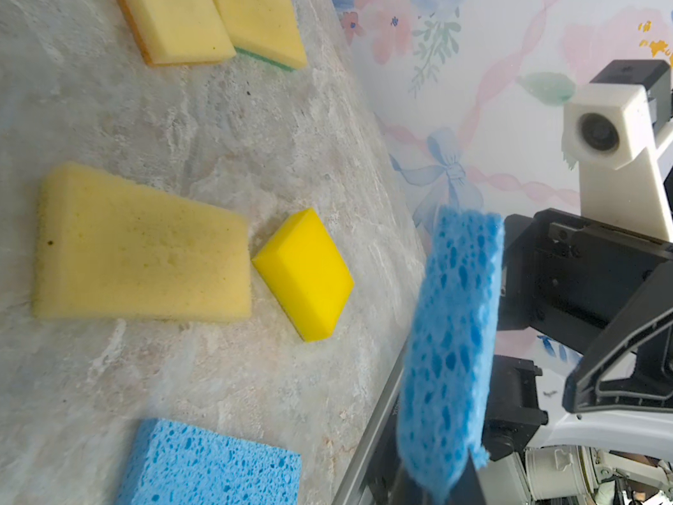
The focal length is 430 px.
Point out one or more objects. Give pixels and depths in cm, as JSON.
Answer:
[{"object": "pale yellow sponge", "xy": [140, 249], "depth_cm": 26.4}]

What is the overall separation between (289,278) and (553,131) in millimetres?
469

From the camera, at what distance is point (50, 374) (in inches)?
9.42

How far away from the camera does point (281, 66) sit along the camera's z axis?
45.0cm

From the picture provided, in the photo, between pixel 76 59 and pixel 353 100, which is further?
pixel 353 100

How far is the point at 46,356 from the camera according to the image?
0.239m

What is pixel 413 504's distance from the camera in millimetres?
75

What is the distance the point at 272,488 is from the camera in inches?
12.20

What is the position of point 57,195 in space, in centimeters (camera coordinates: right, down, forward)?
(-12.9, -2.7, 24.2)

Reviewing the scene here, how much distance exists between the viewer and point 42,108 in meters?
0.261

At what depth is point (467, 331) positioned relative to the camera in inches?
3.44

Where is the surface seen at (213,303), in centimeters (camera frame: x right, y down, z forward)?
(-7.1, 2.8, 29.4)

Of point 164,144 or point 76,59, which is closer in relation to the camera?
point 76,59

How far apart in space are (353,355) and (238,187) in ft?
0.629

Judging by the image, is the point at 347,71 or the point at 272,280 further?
the point at 347,71

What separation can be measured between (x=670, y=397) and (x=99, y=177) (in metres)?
0.299

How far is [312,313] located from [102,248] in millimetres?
163

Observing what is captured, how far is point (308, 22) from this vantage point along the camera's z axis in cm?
52.3
